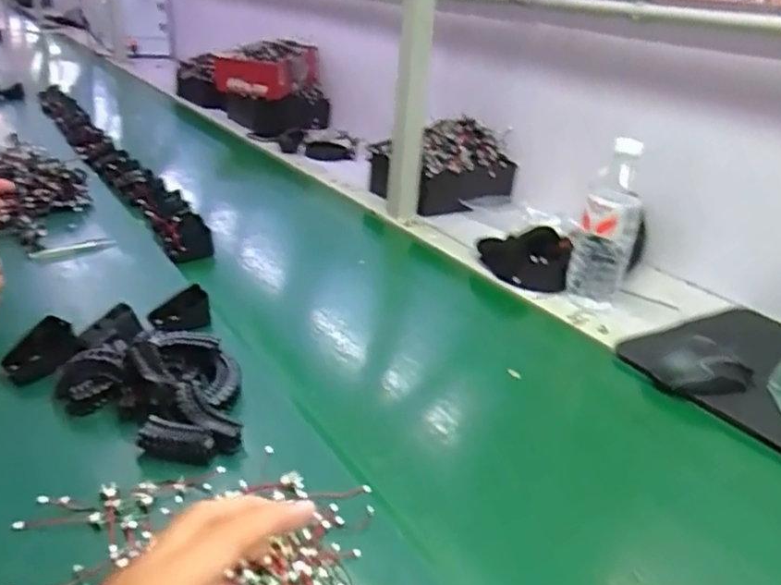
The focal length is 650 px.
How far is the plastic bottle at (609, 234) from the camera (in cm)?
87.9
